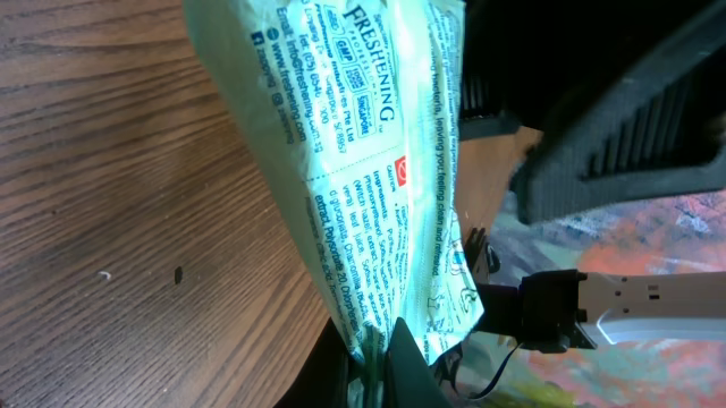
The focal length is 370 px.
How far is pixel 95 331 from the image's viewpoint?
0.158 meters

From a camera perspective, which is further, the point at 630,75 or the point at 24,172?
the point at 24,172

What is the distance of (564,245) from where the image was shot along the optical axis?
0.944 metres

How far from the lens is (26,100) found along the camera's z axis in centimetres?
14.0

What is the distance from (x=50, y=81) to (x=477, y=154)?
1.885 ft

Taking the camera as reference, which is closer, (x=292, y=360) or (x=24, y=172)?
(x=24, y=172)

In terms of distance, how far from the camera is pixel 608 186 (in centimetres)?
8.6

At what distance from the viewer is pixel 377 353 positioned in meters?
0.073

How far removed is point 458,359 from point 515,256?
62.2cm

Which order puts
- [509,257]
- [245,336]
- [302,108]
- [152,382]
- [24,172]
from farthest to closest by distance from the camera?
[509,257] → [245,336] → [152,382] → [24,172] → [302,108]

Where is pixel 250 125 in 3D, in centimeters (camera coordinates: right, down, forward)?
(-1.9, -1.3, 6.1)

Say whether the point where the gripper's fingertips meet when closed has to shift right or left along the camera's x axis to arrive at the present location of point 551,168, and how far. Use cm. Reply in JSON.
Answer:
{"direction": "right", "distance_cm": 3.9}

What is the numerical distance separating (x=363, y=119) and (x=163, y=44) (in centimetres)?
17.2

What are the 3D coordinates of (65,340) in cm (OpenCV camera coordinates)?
(-12.3, 5.6, 15.0)

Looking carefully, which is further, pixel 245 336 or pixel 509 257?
pixel 509 257

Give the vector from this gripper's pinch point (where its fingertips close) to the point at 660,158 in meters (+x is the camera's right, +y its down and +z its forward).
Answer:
(0.079, -0.046, 0.000)

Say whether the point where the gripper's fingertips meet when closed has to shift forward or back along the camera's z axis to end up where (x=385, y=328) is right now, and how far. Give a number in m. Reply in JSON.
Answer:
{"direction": "back", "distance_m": 0.023}

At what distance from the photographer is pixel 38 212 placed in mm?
143

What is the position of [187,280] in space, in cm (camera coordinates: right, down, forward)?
(-9.4, 4.0, 19.4)

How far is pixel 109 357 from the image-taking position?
163 mm

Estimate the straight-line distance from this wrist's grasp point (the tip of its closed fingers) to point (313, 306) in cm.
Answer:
19.1

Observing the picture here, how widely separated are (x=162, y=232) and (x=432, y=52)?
0.167 meters

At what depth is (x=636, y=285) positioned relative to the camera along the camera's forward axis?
1.194 feet

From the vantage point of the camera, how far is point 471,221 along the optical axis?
0.597 meters

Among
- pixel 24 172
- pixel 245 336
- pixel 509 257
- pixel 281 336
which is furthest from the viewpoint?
pixel 509 257

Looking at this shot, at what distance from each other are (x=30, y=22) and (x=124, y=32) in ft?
0.112

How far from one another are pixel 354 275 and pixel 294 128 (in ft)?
0.091
